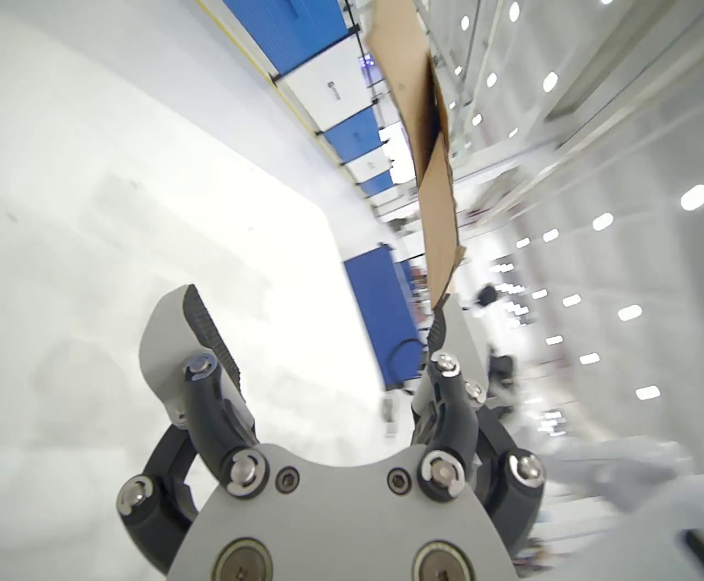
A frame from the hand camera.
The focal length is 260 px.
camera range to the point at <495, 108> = 18 feet
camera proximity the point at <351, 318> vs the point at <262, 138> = the point at <351, 318>
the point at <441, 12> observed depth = 15 feet
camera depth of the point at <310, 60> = 10 feet
